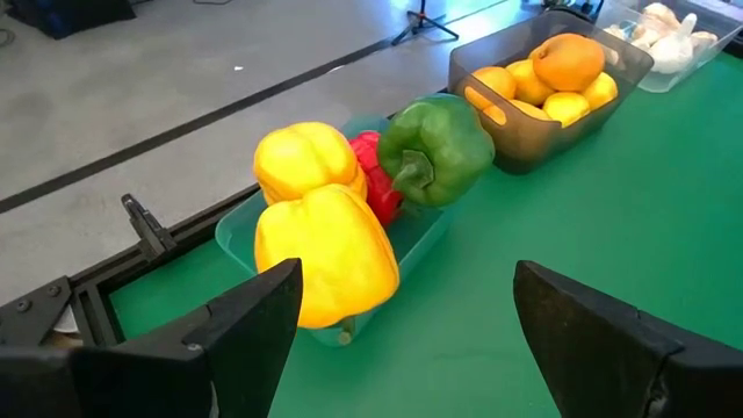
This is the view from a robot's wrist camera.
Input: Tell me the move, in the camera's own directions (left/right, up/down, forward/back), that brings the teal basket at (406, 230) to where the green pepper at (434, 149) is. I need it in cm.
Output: Right by 1.0 centimeters; up by 5.8 centimeters; back by 10.2 centimeters
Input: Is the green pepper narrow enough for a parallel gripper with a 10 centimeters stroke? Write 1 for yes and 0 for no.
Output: 1
